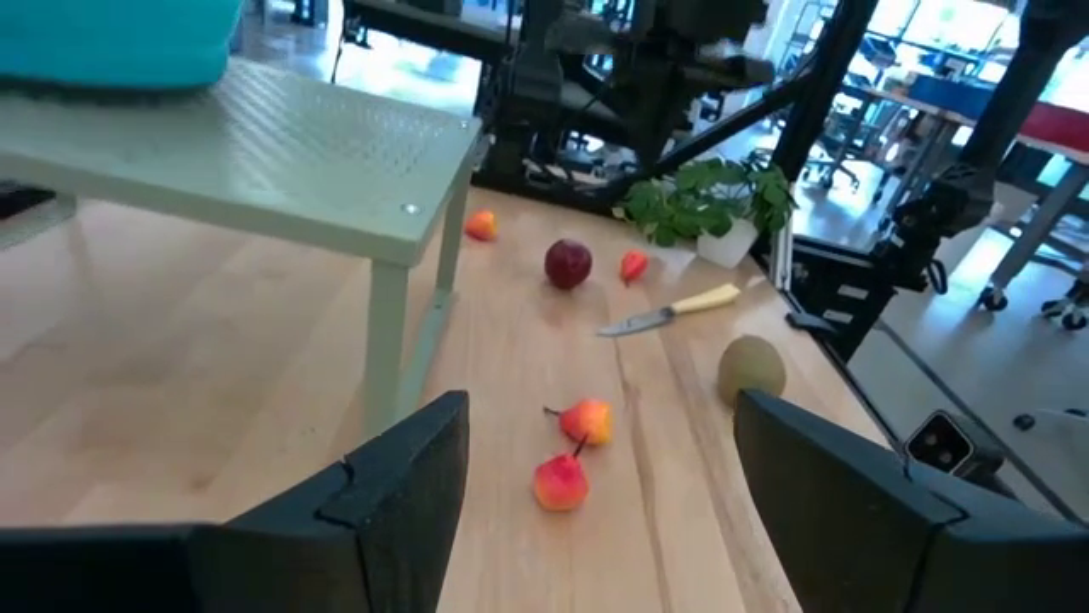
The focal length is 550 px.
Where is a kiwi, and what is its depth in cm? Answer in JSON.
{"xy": [751, 363], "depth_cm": 42.4}
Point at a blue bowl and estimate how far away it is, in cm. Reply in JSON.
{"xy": [80, 43], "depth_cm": 22.7}
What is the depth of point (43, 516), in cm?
23.8
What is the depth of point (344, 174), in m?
0.249
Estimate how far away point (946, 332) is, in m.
3.168
